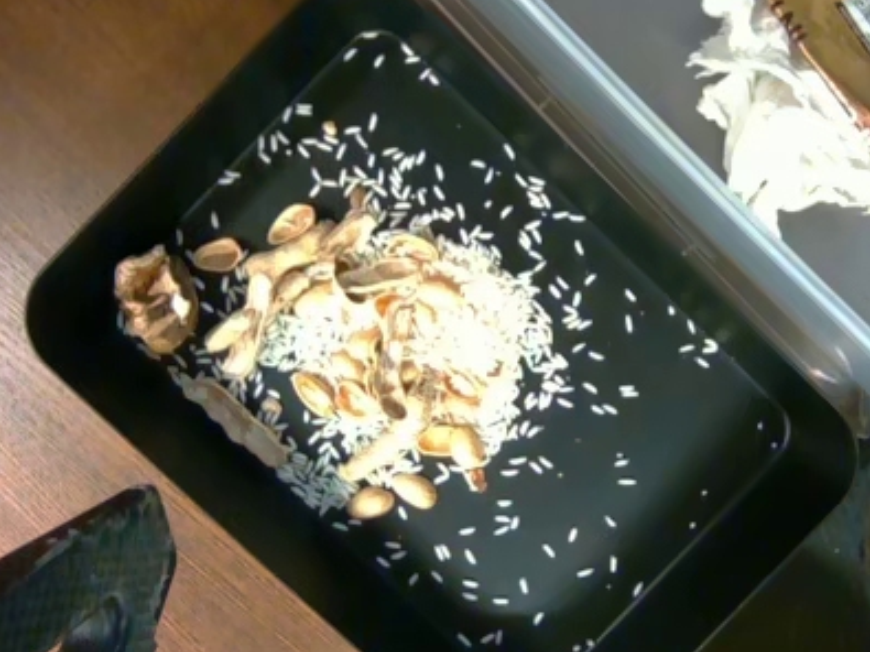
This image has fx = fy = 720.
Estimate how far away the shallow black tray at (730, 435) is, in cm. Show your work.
Physical size ≈ 19.6 cm
Opposite edges: (267, 566), (620, 199)
Size in the image = √((620 − 267)² + (566 − 199)²) = 509 px
Distance from the camera = focal length × physical size / size in the image = 720 × 19.6 / 509 = 27.7 cm
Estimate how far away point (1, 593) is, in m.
0.066
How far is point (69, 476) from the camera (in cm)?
29.6
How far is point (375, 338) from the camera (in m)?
0.290
